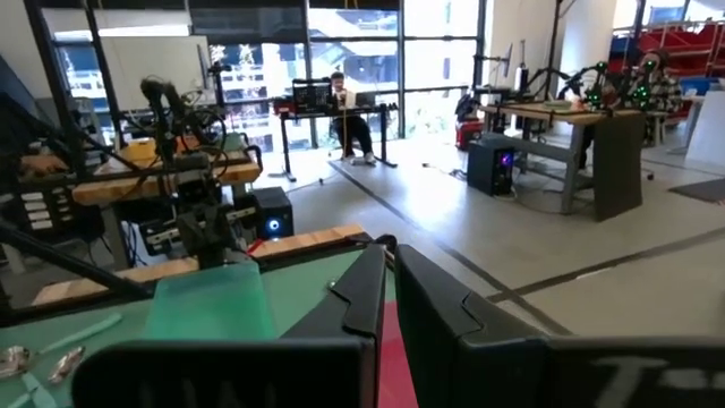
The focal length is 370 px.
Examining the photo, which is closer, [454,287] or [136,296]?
[454,287]

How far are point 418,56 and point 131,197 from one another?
288.7 cm

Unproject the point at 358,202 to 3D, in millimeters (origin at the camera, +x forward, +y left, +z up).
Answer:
(2801, 30, 24)

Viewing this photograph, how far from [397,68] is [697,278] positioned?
102.70 inches

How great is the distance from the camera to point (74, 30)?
2.295 meters

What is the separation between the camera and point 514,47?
337.2cm

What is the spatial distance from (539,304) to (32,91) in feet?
10.859

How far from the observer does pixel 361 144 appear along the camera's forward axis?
3.152 m

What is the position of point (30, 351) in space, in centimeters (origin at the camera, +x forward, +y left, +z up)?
(51.0, 46.6, -20.5)

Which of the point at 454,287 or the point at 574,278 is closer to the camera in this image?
the point at 454,287

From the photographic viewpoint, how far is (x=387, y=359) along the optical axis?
545 mm

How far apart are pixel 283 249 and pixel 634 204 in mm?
2939

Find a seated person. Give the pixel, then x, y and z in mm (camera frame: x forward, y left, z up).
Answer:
(350,132), at (3091, 100, 616)

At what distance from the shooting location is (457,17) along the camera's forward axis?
3396mm

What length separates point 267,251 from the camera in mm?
769

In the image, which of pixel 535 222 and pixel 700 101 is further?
pixel 700 101

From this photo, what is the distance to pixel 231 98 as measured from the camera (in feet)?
9.422

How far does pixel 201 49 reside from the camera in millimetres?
2358
